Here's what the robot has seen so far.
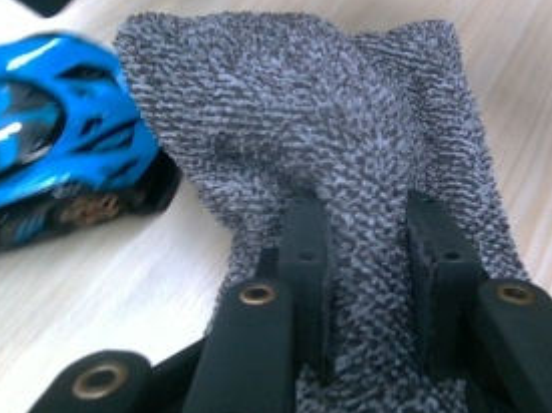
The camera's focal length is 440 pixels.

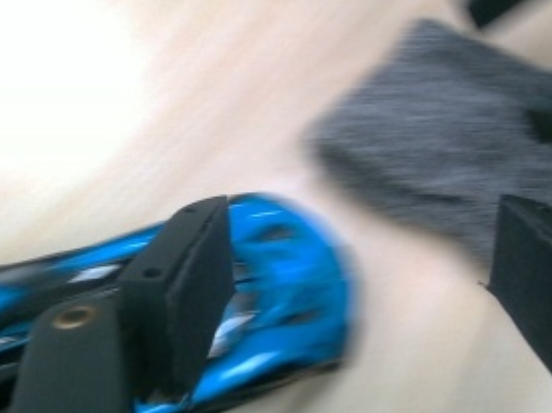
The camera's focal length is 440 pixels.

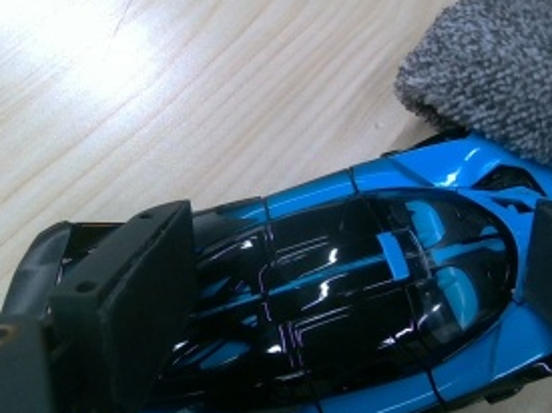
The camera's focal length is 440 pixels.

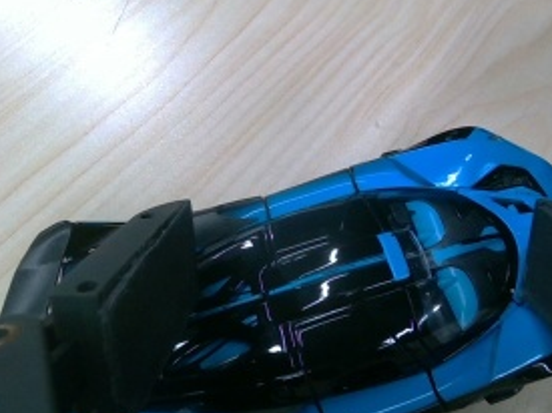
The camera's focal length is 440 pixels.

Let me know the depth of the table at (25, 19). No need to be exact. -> Approximately 0.21 meters
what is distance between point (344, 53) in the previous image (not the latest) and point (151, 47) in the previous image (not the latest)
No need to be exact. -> Approximately 0.08 meters
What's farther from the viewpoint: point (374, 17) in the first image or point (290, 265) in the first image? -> Point (374, 17) in the first image
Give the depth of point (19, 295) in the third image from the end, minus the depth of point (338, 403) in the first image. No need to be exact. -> 0.07 meters
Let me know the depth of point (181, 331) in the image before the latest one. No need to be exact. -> Approximately 0.09 meters
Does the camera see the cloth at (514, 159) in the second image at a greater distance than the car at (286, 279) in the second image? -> Yes
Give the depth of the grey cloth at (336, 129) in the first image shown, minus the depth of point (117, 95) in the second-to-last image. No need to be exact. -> -0.09 meters
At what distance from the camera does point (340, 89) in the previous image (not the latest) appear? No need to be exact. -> Approximately 0.16 meters
